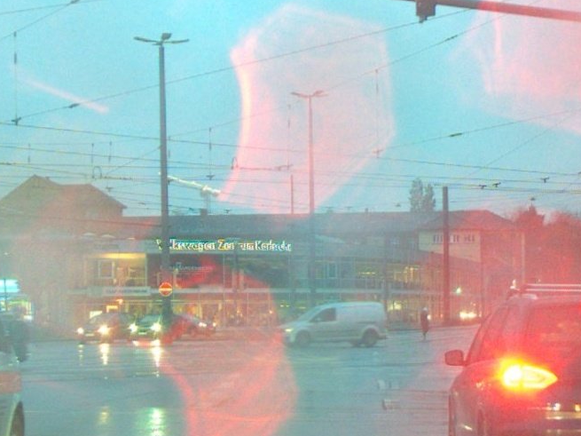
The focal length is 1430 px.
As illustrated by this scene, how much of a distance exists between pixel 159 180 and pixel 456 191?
47439 mm

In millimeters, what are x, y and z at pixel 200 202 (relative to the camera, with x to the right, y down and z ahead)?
(-4244, -674, 67583)

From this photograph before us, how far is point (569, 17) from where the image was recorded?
20134 mm

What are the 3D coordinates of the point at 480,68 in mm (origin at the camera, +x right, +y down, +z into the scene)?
(2680, -1996, 20391)

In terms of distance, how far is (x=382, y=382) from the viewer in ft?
38.9

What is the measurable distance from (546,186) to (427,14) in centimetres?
288

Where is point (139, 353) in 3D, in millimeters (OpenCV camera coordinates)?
(-7069, 6073, 66952)

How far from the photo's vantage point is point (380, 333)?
60.4 metres

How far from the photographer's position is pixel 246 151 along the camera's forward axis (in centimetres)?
6767

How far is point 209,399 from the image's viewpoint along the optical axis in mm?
67142

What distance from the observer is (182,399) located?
6701cm

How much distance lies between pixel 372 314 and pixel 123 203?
45.5ft

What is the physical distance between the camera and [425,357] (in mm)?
11963

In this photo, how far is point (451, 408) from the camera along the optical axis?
38.9 ft

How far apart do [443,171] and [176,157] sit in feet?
156

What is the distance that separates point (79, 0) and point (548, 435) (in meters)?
10.5

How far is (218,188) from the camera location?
6760cm

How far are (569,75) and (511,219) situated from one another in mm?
2069
